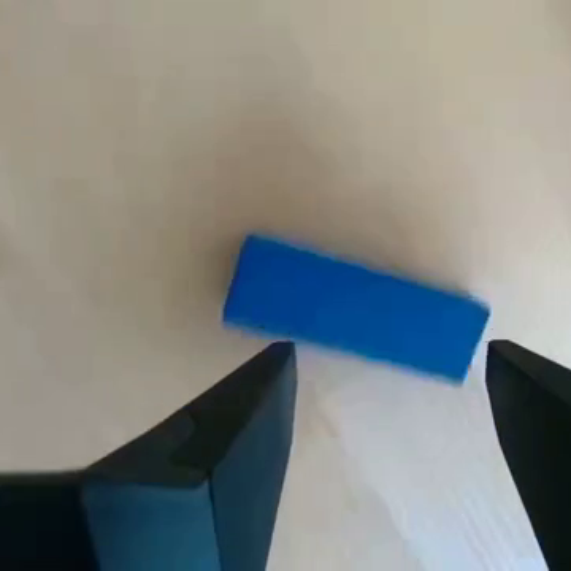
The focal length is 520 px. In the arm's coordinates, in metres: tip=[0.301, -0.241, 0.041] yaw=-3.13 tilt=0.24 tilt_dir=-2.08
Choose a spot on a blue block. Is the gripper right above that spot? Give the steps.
Blue block: at (357, 310)
Where the gripper would land: (367, 337)
Error right in the image ≈ -0.003 m
Error up in the image ≈ 0.008 m
Image right, in the arm's axes = (cos(yaw), sin(yaw)) = (cos(-3.13), sin(-3.13)) = (-1.000, -0.012)
Image up, in the arm's axes = (-sin(yaw), cos(yaw)) = (0.012, -1.000)
Move = error right × image right + error up × image up = -0.003 × (-1.000, -0.012) + 0.008 × (0.012, -1.000) = (0.003, -0.008) m
New position = tip + move = (0.301, -0.241) + (0.003, -0.008) = (0.304, -0.249) m
Length of the move = √(0.003² + (-0.008)²) = 0.009 m
Lined up (within 0.02 m)? 0.009 < 0.02, so yes
